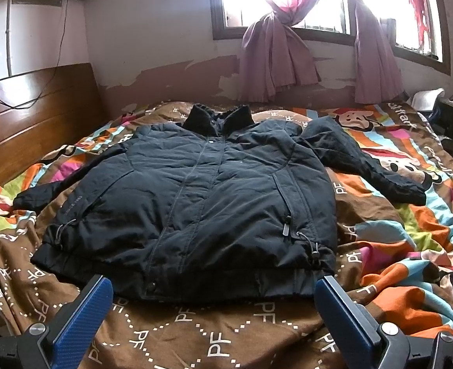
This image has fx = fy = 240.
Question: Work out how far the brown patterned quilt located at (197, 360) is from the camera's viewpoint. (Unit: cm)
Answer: 20.0 cm.

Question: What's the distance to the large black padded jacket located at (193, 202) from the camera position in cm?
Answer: 42.7 cm.

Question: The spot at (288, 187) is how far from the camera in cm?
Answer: 42.5 cm.

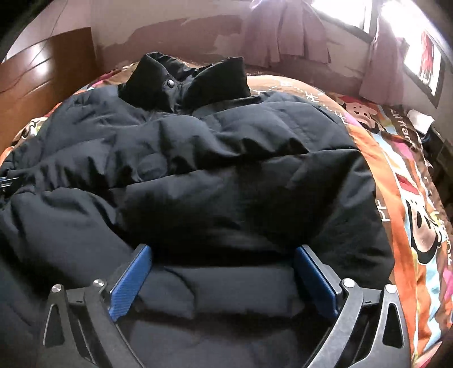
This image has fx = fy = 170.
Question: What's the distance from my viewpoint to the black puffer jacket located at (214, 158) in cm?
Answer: 12.1 cm.

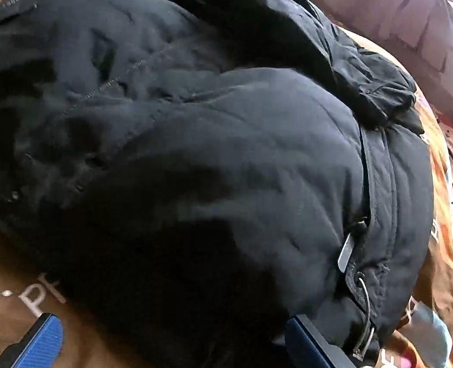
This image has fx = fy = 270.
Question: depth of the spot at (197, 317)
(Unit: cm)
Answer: 9.6 cm.

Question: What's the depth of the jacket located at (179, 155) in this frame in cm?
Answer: 11.6 cm.

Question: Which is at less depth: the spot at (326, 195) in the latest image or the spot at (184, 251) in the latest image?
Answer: The spot at (184, 251) in the latest image.

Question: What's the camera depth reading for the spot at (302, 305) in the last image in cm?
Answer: 10.2 cm.

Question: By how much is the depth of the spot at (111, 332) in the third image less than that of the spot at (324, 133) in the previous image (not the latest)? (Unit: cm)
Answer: 3.0 cm.

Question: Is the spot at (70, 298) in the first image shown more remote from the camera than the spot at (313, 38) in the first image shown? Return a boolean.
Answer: False

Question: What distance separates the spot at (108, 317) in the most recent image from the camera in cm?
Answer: 10.0 cm.

